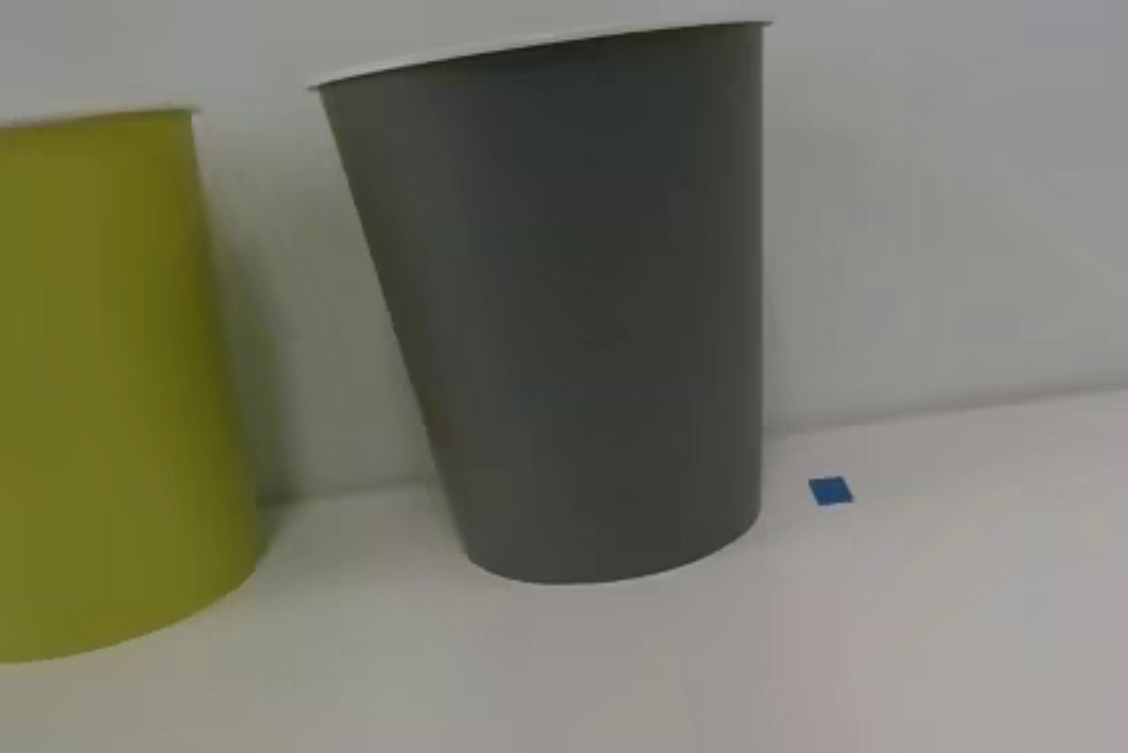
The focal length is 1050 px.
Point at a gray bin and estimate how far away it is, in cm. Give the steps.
Pixel: (573, 288)
Edges: (539, 45), (619, 576)
Span in the image = sqrt((619 - 539)^2 + (576 - 45)^2) = 537 px
Actual span: about 22.5 cm
Depth = focal length * actual span / span in the image = 1050 * 22.5 / 537 = 44.0 cm
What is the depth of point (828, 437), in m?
0.631
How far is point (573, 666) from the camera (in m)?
0.412
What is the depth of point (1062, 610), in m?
0.405
